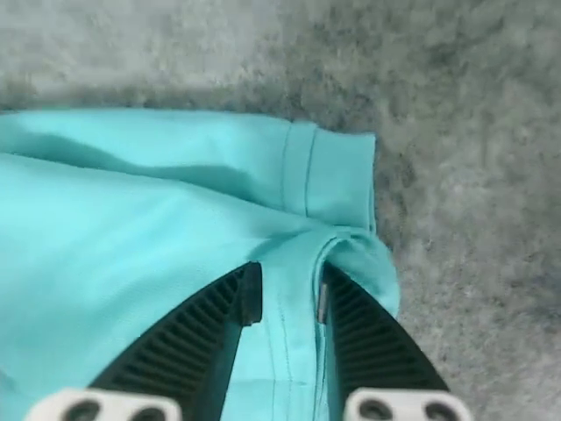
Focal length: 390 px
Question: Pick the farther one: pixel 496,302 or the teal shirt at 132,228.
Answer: Pixel 496,302

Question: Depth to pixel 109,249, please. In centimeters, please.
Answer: 14.1 centimetres

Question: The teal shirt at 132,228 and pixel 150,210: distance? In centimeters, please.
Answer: 1.0 centimetres

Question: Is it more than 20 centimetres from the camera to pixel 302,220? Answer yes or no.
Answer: No

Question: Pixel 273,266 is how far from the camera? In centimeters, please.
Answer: 13.7 centimetres

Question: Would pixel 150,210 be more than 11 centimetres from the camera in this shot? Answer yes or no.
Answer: Yes

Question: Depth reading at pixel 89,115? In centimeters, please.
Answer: 12.9 centimetres

